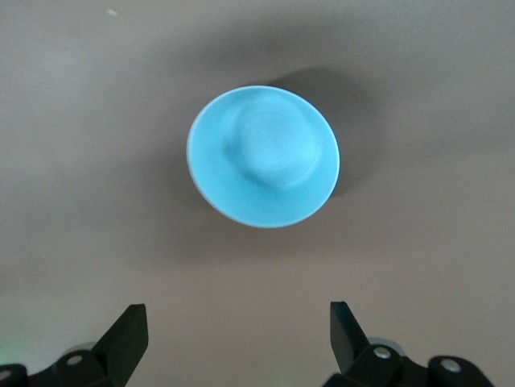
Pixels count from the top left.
Would moving the gripper 30 centimetres in its pointing direction leave it still before the blue bowl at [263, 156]?
no
how far should the hand go to the side and up or down to be in front of the blue bowl
1.6 centimetres to the right, 8.0 centimetres up
